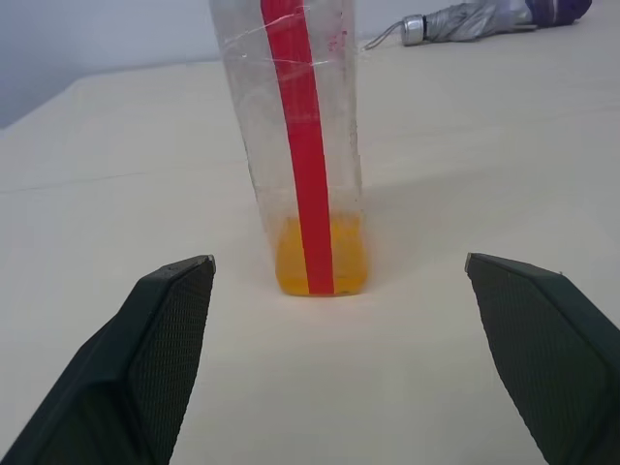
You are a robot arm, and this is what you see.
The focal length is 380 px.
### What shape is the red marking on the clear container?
It is a long, straight, narrow strip.

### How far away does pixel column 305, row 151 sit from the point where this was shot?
0.140 metres

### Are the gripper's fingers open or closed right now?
The gripper is open, with a wide gap between its two fingers.

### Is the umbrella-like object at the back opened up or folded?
Folded up

